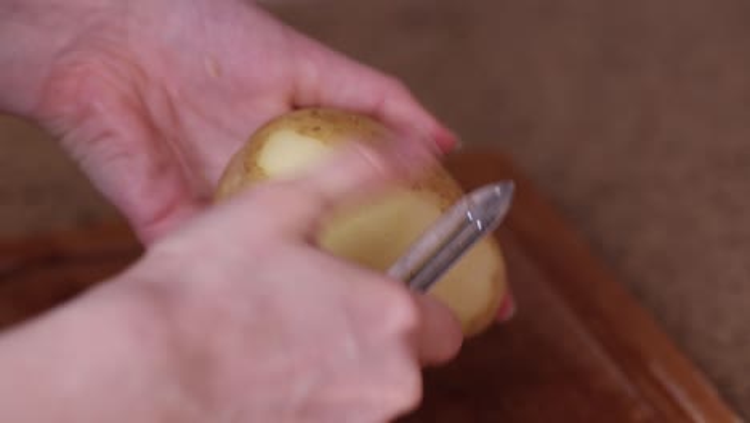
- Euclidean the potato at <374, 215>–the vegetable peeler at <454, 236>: 6.1 centimetres.
